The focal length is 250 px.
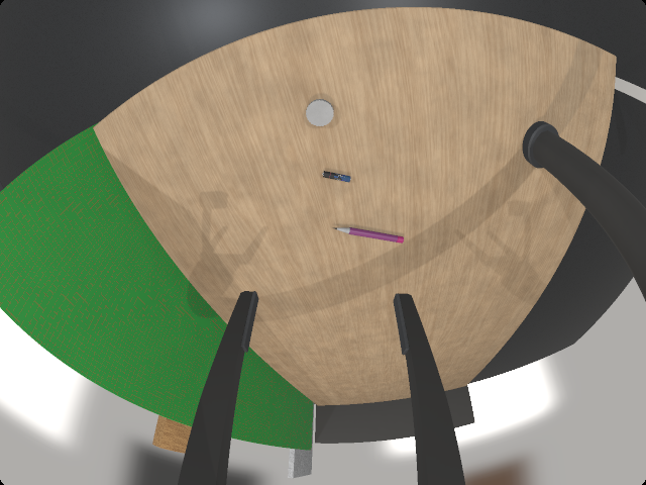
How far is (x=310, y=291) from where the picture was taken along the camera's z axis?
1.964 ft

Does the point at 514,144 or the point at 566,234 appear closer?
the point at 514,144

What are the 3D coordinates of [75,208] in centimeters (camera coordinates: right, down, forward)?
(-46.9, -6.4, 30.2)

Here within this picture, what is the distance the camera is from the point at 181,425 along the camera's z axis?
1279 mm

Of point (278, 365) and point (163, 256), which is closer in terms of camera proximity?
point (163, 256)

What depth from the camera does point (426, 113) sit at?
0.316 m

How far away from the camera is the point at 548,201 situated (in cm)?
39.4

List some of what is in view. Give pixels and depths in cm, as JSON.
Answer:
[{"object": "battery", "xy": [336, 176], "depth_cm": 38.5}, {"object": "marker", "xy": [371, 234], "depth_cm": 46.0}, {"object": "cap", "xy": [319, 112], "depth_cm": 31.4}]

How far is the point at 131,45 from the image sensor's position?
1.948 feet

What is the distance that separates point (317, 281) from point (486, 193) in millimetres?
410

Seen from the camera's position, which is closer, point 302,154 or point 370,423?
point 302,154

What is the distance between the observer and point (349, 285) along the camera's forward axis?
58.0cm

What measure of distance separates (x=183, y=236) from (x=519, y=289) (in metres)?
0.945

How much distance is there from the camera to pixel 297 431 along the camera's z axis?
116.5 centimetres

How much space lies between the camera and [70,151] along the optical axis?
280 mm

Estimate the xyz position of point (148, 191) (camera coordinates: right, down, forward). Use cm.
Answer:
(-35.1, -10.3, 41.1)

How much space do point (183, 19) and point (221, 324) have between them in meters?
1.159

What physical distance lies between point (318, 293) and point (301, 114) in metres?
0.415
